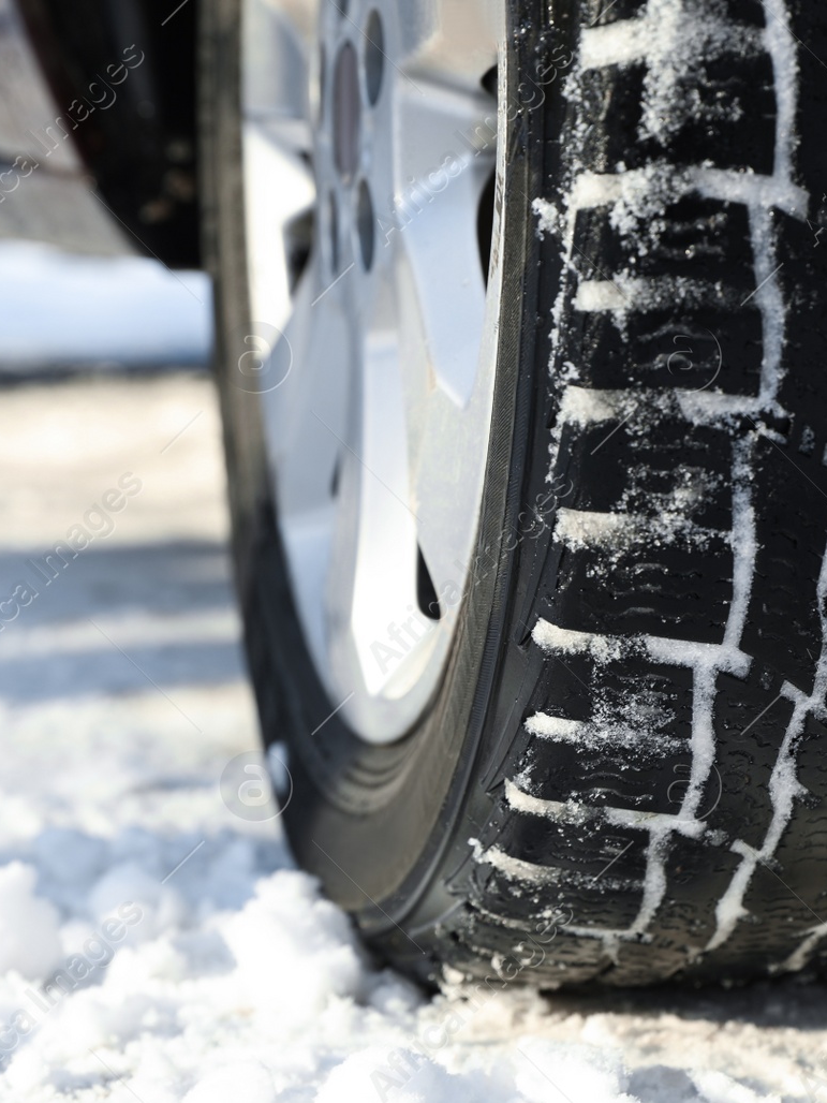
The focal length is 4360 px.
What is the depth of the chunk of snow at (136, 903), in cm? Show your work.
Endpoints: (88, 903), (184, 903)
Actual size ~ 3.7 cm
Size in pixels = 184 - 88 = 96 px
Depth = focal length * actual size / size in pixels = 4360 * 3.7 / 96 = 168.0 cm
